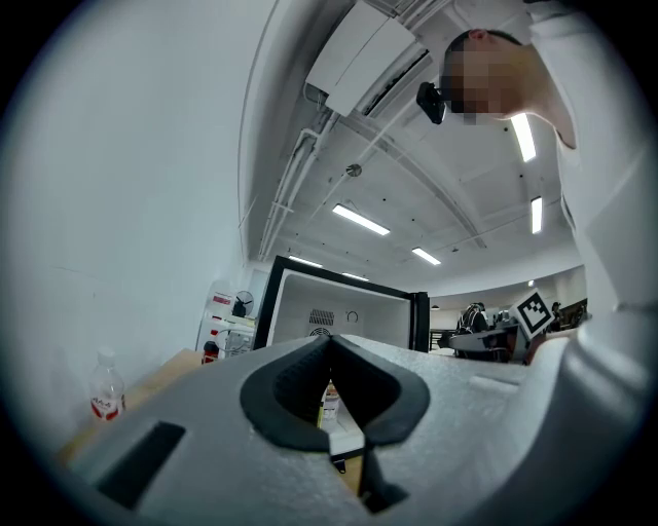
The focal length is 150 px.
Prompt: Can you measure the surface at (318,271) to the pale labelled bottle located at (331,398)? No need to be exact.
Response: ~0.3 m.

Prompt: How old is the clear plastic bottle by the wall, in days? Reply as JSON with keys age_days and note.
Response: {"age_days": null, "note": "can't tell from a photo"}

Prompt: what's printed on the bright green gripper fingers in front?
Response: The fingers are black, not green.

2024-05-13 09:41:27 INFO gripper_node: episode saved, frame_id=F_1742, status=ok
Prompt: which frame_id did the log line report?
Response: The log reports frame_id F_1742.

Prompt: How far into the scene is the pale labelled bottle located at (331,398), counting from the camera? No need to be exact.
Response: ~0.3 m.

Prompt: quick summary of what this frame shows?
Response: A fisheye view past a gripper's jaws toward an open box-like appliance in a white room, with bottles on the left and a person with a blurred face on the right.

